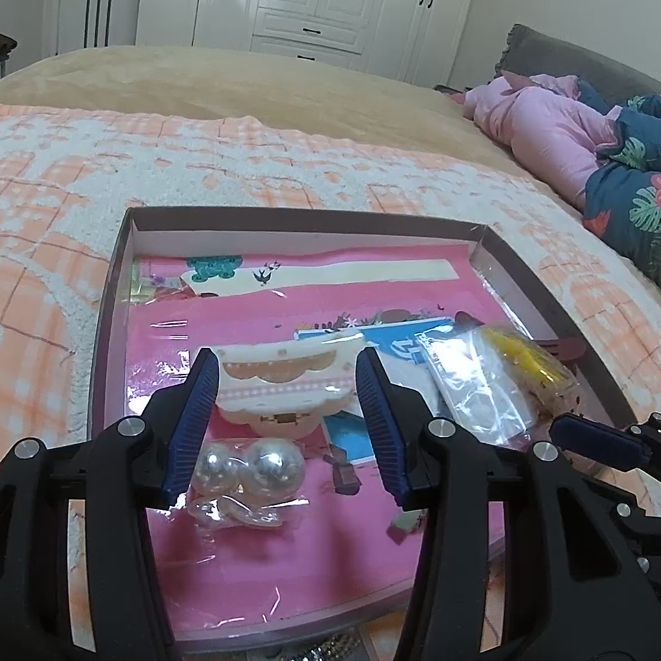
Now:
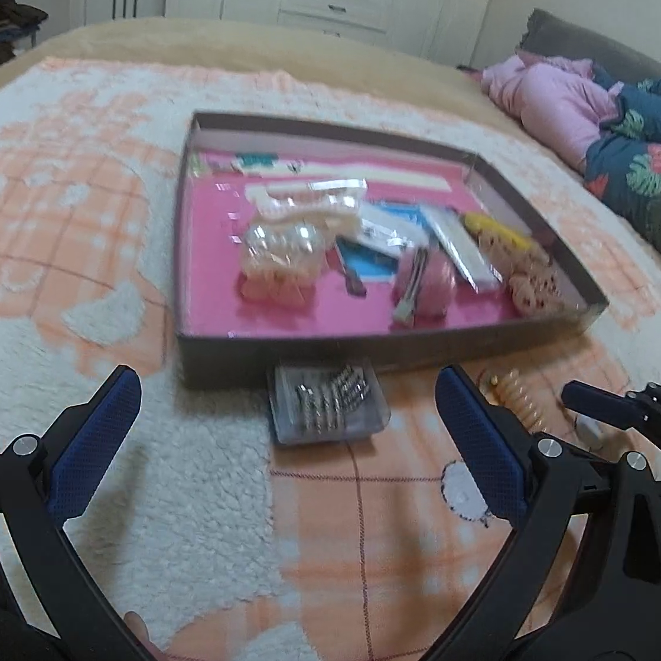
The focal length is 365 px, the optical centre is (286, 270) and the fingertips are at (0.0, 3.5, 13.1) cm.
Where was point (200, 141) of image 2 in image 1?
[141, 246]
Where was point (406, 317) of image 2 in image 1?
[410, 526]
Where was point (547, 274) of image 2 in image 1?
[573, 396]
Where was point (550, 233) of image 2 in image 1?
[578, 338]
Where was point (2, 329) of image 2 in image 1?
out of view
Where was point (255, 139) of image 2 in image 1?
[212, 237]
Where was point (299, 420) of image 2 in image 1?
out of view
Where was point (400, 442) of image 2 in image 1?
out of view
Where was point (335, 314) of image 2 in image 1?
[320, 531]
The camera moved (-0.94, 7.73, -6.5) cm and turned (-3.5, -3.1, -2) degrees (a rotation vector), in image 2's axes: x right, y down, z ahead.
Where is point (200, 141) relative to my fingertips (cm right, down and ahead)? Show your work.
Match in image 1: (141, 246)
Lens distortion: too large to triangulate
Depth ≈ 29.3 cm
Right of the camera ≈ -7.3 cm
Down from the camera ≈ -11.1 cm
From the fingertips = (right, down, depth) − fingertips = (-7.3, -11.1, 29.3) − (0.0, 3.5, 13.1) = (-7.3, -14.6, 16.2) cm
Between the fingers? no
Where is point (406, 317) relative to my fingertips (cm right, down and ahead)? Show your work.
Match in image 1: (410, 526)
Lens distortion: too large to triangulate
Depth ≈ 18.8 cm
Right of the camera ≈ 6.5 cm
Down from the camera ≈ 2.5 cm
From the fingertips = (right, down, depth) − fingertips = (6.5, 2.5, 18.8) − (0.0, 3.5, 13.1) = (6.5, -1.0, 5.7) cm
Between the fingers? no
